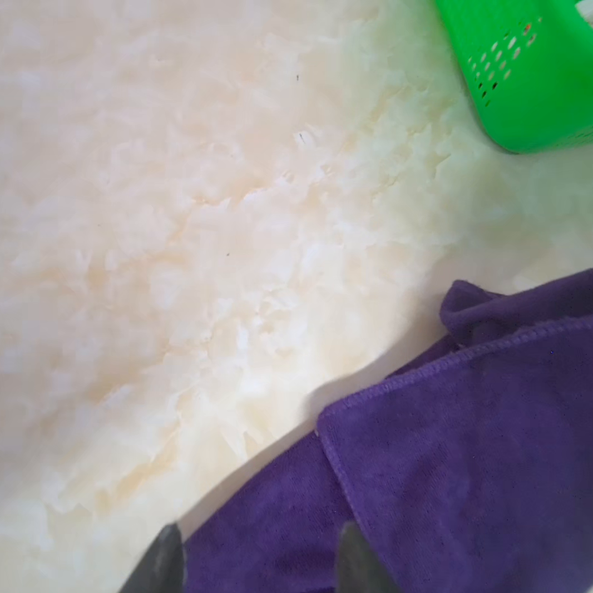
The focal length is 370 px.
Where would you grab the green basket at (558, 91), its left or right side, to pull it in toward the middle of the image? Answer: Left
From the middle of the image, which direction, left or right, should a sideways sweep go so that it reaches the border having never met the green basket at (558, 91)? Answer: Left
